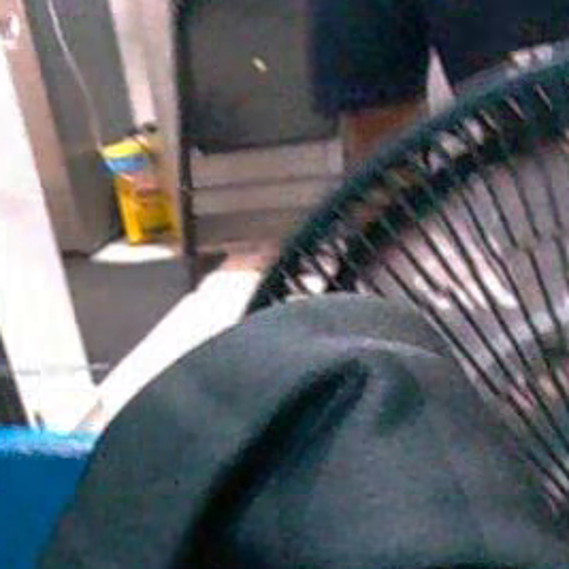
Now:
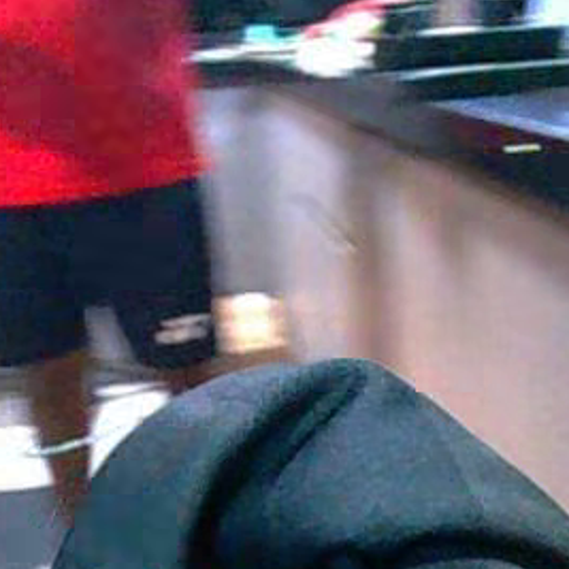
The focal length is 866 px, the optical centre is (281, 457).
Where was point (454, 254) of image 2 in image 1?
out of view
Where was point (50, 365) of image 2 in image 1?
[379, 125]
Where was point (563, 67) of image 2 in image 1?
out of view
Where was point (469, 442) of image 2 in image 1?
moved
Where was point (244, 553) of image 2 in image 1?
on the gripper
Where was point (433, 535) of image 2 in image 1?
on the gripper
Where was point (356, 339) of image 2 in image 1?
out of view
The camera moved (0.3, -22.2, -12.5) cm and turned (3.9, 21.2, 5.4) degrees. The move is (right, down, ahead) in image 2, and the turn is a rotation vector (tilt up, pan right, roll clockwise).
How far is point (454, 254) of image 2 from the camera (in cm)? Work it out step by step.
In image 1: out of view, so can't triangulate
Depth ≈ 86.4 cm
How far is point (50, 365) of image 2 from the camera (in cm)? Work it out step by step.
In image 1: (379, 125)
Lens distortion: small
Corrected for the turn = (379, 125) rotated by (-3.9, -21.2, -5.4) degrees = (25, 189)
Shift in y = 189 - 365 = -176 px
Pixels from centre = 189 - 457 = -268 px
Depth = (focal length * move down - pixels from centre * move ahead) / shift = (866 * (-22.2) - (-268) * (-12.5)) / (-176) = (-19225.2 - 3350) / (-176) = -22575.2 / (-176) = 128.3 cm
